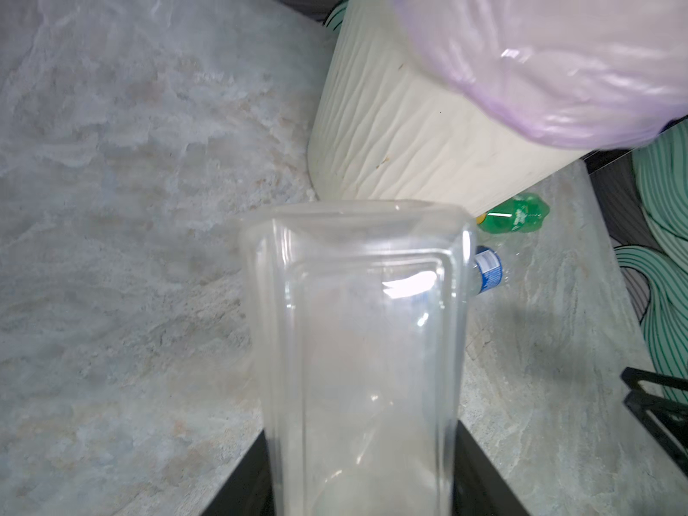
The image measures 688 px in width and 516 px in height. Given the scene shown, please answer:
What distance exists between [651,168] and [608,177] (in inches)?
3.26

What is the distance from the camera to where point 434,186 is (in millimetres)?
242

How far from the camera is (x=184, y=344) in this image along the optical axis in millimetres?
256

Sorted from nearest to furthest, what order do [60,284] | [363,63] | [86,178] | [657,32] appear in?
[657,32] → [363,63] → [60,284] → [86,178]

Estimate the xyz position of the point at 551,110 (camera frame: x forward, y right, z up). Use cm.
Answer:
(15.9, 11.8, 7.8)

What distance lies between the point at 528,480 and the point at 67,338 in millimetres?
485

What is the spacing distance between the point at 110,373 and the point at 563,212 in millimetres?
750

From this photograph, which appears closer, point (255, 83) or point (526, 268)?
point (255, 83)

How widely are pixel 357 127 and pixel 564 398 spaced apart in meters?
0.456

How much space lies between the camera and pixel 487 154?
0.199m

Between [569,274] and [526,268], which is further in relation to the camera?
[569,274]

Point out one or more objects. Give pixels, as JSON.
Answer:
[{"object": "clear square-sided bottle", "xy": [356, 335]}]

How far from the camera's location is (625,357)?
49.3 cm

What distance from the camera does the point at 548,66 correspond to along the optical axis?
142 millimetres

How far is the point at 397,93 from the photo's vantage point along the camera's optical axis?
20.1 centimetres

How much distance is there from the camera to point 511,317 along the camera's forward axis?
0.416 meters

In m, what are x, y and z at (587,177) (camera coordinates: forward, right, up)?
(0.685, 0.604, 0.186)

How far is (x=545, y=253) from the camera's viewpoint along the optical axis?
504 millimetres
